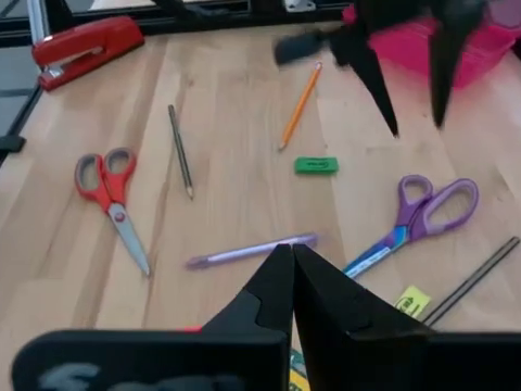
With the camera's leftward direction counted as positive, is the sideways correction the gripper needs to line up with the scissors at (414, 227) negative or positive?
negative
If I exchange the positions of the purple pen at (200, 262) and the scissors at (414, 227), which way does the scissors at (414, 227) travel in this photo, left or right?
left
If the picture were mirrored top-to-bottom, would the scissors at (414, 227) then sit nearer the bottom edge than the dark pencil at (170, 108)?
no
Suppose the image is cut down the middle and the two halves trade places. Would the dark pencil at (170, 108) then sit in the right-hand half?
yes
